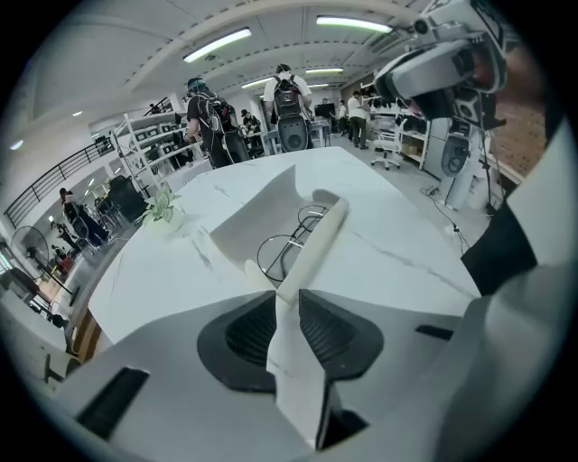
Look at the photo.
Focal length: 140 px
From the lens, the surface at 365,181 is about 10 inches away.
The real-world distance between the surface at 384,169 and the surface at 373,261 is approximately 110 inches.
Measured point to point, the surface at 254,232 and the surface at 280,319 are 4 inches apart.
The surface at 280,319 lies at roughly 4 inches from the camera.
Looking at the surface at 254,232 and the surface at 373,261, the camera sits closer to the surface at 373,261.
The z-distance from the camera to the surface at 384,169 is 81 inches.
